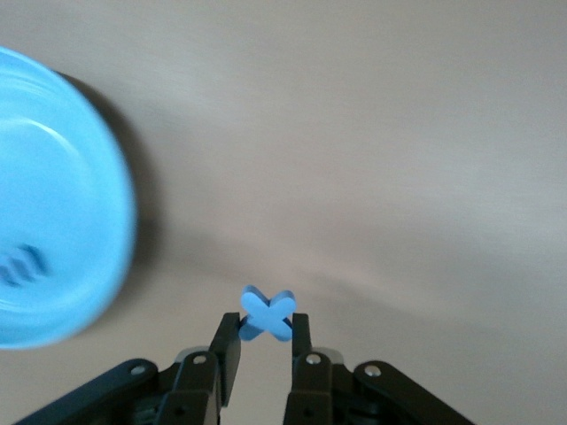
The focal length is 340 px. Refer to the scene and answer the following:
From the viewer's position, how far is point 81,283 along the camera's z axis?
24.1 cm

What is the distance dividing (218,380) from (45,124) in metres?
0.22

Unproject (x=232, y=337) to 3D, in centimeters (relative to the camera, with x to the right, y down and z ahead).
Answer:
(-2.2, 5.0, 14.1)

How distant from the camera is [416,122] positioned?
0.22m

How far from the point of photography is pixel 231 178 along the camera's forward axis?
234mm

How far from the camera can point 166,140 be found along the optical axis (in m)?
0.23

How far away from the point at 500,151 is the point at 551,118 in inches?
1.43

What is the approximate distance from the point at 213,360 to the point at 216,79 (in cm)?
17.7

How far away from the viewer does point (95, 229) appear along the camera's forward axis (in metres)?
0.24

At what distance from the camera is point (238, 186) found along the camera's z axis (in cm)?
23.4

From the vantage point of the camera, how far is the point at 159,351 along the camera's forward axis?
0.26 meters

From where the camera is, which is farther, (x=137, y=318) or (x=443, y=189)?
(x=137, y=318)

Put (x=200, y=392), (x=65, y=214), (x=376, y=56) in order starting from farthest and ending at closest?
1. (x=65, y=214)
2. (x=376, y=56)
3. (x=200, y=392)

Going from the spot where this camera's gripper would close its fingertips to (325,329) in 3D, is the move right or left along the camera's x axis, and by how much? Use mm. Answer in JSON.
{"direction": "right", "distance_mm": 39}

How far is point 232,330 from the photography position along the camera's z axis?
0.14 meters

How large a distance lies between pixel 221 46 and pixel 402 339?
237 mm

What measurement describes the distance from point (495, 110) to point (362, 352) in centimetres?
18.8

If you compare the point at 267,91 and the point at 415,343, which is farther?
the point at 415,343

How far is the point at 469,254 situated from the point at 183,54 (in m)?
0.23

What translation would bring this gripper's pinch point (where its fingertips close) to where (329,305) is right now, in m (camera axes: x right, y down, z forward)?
(0.041, 0.001, 0.081)

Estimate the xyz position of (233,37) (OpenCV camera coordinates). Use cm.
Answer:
(-3.4, -11.5, 21.9)

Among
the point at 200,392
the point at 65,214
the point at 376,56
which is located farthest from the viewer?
the point at 65,214

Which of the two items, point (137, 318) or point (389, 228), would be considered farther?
point (137, 318)

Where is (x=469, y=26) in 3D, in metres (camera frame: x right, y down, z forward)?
(0.113, -0.117, 0.210)

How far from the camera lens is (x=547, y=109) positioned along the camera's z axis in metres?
0.22

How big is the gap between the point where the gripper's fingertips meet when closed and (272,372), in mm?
108

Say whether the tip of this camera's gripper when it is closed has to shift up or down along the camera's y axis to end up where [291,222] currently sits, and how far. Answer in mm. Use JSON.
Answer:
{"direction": "up", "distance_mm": 58}
